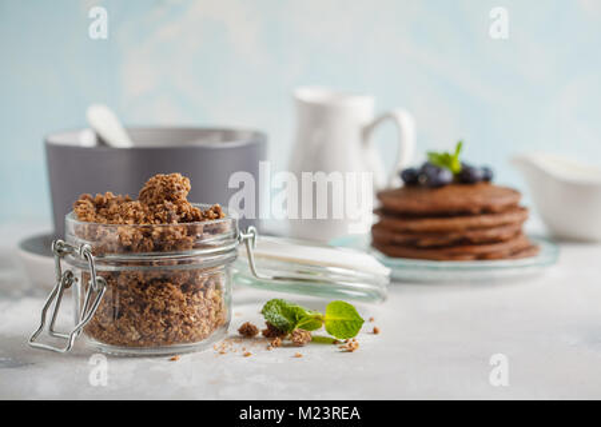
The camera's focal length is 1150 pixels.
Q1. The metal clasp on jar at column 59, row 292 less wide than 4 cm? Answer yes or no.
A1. yes

